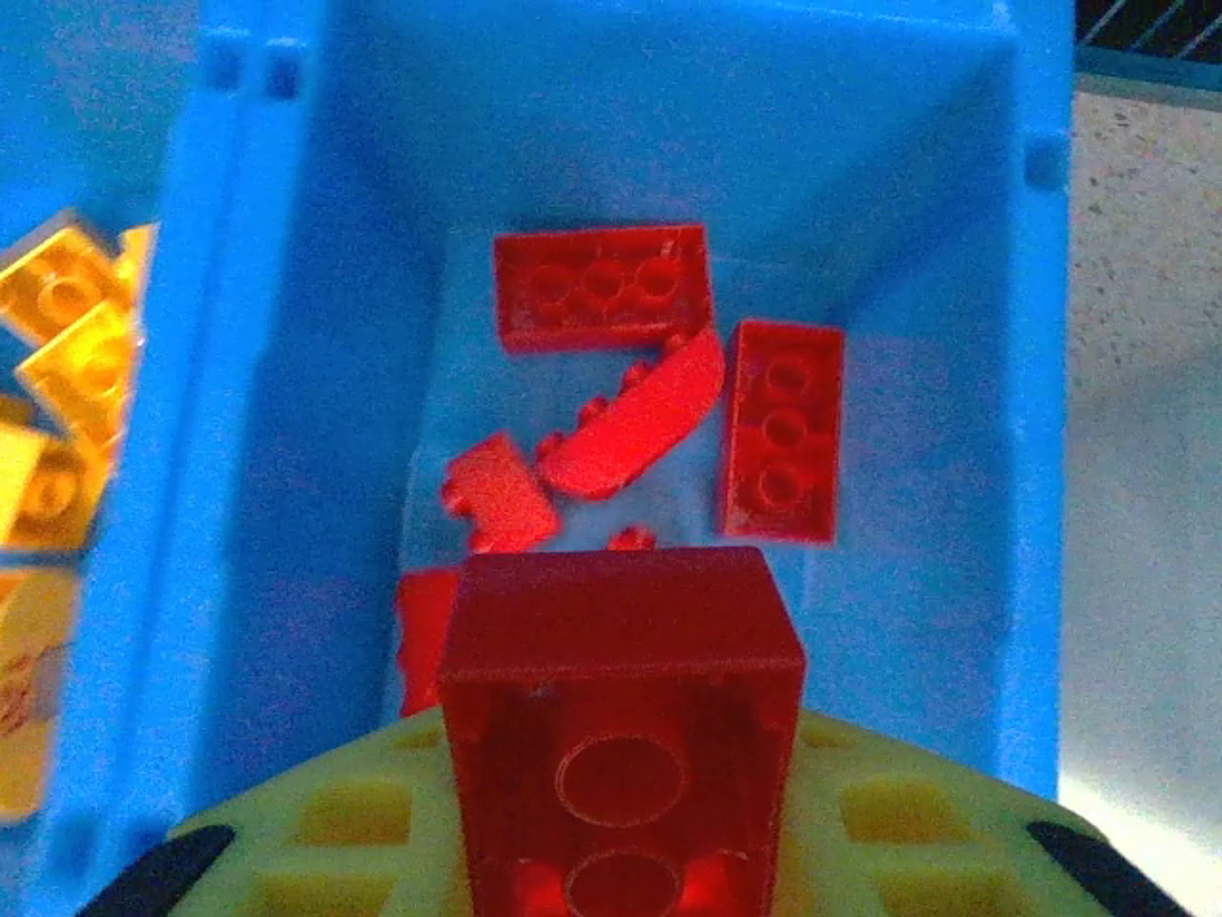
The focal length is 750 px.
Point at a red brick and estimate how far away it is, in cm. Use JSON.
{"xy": [621, 734], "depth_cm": 6.2}
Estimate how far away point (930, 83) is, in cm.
15.0
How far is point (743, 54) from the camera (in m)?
0.148
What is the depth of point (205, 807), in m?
0.124
